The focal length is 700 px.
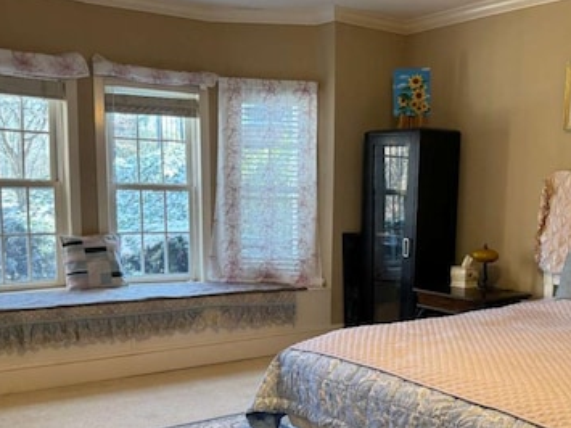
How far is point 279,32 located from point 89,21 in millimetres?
1393

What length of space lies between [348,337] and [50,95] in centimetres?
291

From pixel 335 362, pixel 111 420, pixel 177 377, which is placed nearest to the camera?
pixel 335 362

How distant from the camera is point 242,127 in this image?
553cm

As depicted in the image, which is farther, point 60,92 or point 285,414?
point 60,92

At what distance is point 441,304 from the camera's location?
464 centimetres

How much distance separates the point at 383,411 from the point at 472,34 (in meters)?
3.39

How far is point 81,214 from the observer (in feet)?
16.8

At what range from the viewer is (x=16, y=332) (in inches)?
174

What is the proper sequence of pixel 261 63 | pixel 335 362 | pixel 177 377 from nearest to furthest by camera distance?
1. pixel 335 362
2. pixel 177 377
3. pixel 261 63

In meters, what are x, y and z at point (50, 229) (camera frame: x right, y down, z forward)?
(-1.64, 0.12, 5.10)

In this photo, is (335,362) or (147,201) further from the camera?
(147,201)

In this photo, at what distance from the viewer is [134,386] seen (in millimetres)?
4535

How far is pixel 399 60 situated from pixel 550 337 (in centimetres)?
312

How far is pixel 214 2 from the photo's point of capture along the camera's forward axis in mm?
5354

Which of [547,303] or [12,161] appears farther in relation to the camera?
[12,161]

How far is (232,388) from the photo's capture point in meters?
4.47

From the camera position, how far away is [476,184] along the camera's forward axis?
5169 mm

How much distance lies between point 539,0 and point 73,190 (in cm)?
344

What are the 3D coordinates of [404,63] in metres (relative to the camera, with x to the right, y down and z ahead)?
(0.98, -1.22, 5.77)

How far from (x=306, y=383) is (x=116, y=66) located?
294 centimetres

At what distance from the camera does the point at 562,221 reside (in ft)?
14.5

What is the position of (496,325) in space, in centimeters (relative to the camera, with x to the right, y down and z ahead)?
(111, 58, 356)
